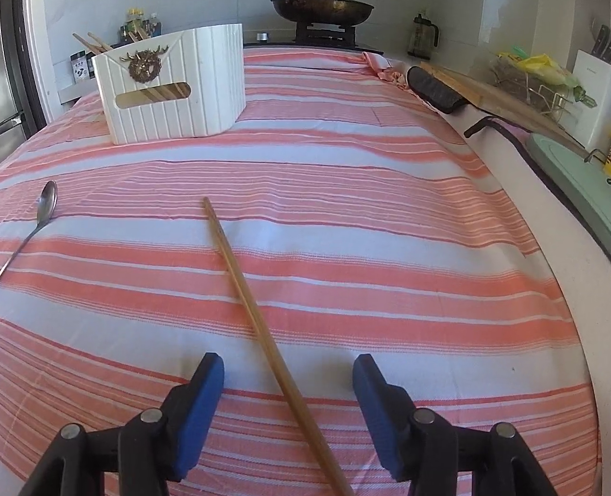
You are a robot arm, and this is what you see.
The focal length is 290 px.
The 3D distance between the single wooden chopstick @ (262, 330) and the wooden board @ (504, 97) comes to 19 in.
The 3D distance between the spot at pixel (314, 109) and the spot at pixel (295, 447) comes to 14 in.
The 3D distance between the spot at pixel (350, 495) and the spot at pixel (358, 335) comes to 3 in.
